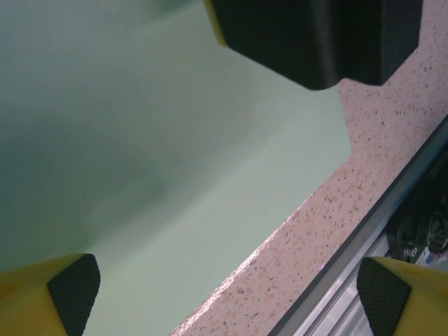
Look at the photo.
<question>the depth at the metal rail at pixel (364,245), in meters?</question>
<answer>0.227 m.</answer>
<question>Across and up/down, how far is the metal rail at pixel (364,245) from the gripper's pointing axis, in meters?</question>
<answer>0.115 m to the right, then 0.088 m down.</answer>
